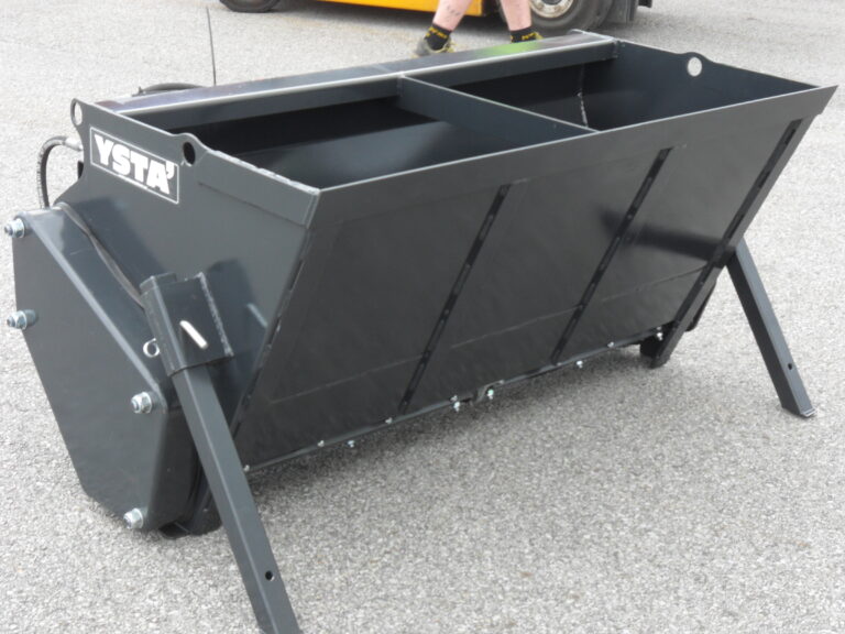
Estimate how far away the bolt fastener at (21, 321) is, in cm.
312.3
